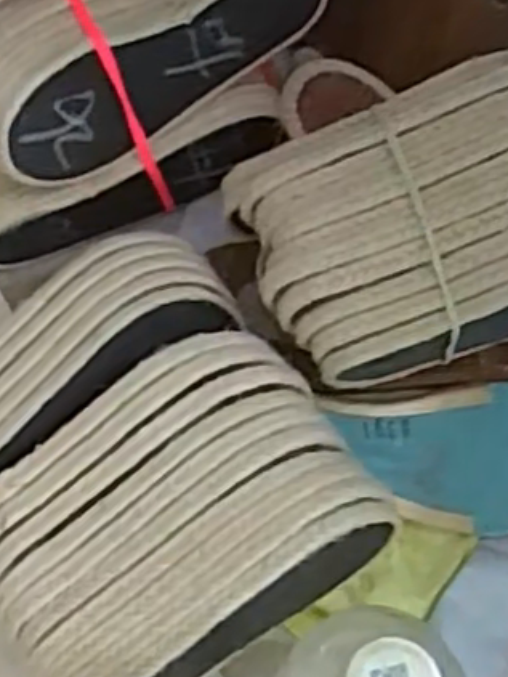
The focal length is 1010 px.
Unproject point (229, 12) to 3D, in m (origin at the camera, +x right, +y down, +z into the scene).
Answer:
(-0.011, -0.150, 0.472)

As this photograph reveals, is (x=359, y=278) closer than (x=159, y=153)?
Yes

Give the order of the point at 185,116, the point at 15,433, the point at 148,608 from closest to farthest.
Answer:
the point at 148,608 → the point at 15,433 → the point at 185,116

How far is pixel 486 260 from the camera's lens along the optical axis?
0.425m

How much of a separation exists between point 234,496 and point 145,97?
0.652 feet

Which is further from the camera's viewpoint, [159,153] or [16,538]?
[159,153]

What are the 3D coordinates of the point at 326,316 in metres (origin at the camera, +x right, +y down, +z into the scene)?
(0.032, -0.009, 0.449)

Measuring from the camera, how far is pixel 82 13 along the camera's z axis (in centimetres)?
45.8

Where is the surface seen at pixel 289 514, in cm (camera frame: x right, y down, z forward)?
(1.4, 7.2, 41.6)

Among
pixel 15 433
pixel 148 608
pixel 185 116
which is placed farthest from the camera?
pixel 185 116

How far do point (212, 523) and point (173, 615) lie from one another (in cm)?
4.0

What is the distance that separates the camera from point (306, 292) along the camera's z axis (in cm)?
44.5

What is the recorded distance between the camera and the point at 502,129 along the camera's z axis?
426mm

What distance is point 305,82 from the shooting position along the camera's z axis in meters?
0.549

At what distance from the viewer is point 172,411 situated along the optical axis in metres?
0.439

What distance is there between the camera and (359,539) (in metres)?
0.466

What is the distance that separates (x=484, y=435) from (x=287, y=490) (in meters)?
0.116

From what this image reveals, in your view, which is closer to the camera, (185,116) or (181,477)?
(181,477)

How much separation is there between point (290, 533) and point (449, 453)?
111mm

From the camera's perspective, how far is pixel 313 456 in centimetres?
43.5

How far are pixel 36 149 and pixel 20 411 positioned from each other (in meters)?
0.122

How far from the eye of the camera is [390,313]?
44.0 cm

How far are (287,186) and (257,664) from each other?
0.222m
